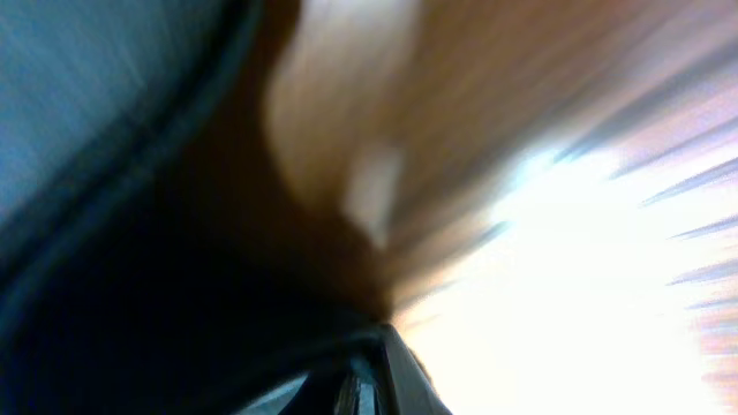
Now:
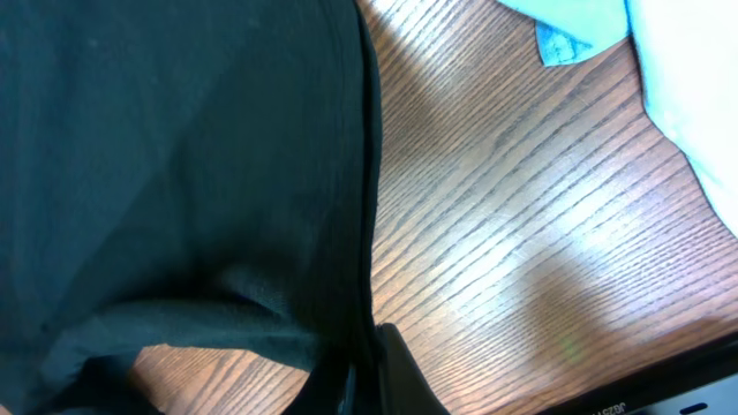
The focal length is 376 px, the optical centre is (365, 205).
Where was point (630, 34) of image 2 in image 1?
out of view
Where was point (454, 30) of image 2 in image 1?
out of view
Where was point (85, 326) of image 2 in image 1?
out of view
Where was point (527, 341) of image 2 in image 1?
out of view
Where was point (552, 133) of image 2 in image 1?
out of view
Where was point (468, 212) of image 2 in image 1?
out of view
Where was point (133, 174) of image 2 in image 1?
out of view
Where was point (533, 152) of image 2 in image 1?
out of view
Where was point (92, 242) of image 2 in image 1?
out of view
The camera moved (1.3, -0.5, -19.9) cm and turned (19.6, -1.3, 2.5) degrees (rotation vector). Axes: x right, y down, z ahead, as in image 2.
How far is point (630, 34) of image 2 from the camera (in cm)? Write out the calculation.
Same point in image 1: out of view, so can't triangulate
Depth ≈ 18.2 cm
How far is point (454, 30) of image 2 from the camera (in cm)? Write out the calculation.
Same point in image 1: out of view, so can't triangulate
Depth ≈ 19.7 cm
